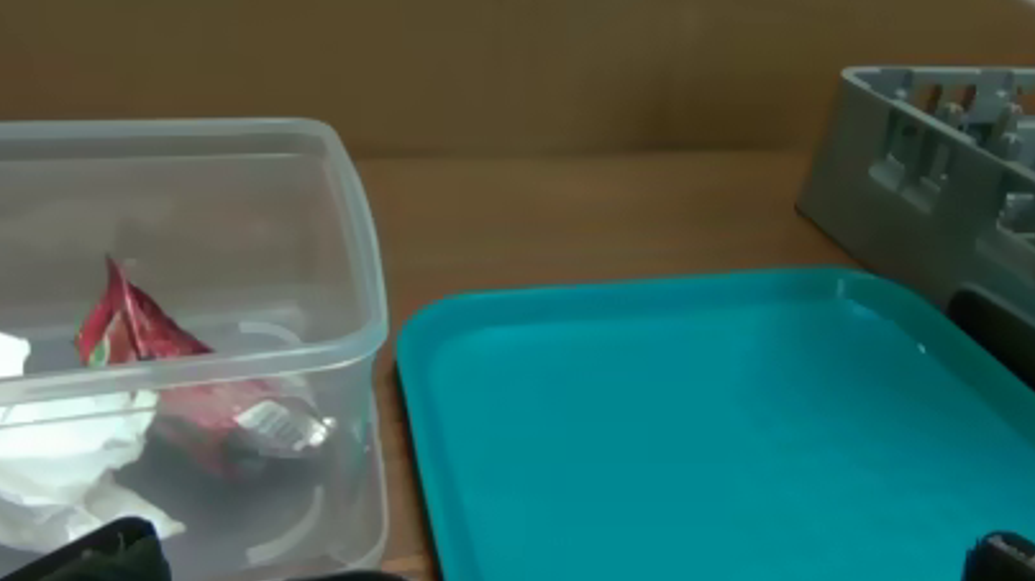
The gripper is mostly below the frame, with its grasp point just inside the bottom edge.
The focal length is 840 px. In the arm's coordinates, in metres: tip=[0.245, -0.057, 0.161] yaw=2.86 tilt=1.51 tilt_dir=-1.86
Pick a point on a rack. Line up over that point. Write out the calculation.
Rack: at (1028, 193)
Where the gripper would land: below the picture
Offset right in the picture ≈ 0.253 m
Offset up in the picture ≈ 0.339 m
Picture right, in the arm's axes = (cos(yaw), sin(yaw)) = (cos(2.86), sin(2.86)) = (-0.961, 0.278)
Picture up, in the arm's axes = (-sin(yaw), cos(yaw)) = (-0.278, -0.961)
Move = offset right × picture right + offset up × picture up = 0.253 × (-0.961, 0.278) + 0.339 × (-0.278, -0.961) = (-0.337, -0.255) m
Target = tip + move = (0.245, -0.057) + (-0.337, -0.255) = (-0.092, -0.312) m
Distance to move = √((-0.337)² + (-0.255)²) = 0.423 m
Lined up to begin with (within 0.02 m)? 0.423 ≥ 0.02, so no
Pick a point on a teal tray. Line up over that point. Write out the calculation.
Teal tray: at (772, 477)
Where the gripper would land: below the picture
Offset right in the picture ≈ 0.107 m
Offset up in the picture ≈ 0.203 m
Picture right, in the arm's axes = (cos(yaw), sin(yaw)) = (cos(2.86), sin(2.86)) = (-0.961, 0.278)
Picture up, in the arm's axes = (-sin(yaw), cos(yaw)) = (-0.278, -0.961)
Move = offset right × picture right + offset up × picture up = 0.107 × (-0.961, 0.278) + 0.203 × (-0.278, -0.961) = (-0.159, -0.165) m
Target = tip + move = (0.245, -0.057) + (-0.159, -0.165) = (0.086, -0.222) m
Distance to move = √((-0.159)² + (-0.165)²) = 0.229 m
Lined up to begin with (within 0.02 m)? 0.229 ≥ 0.02, so no
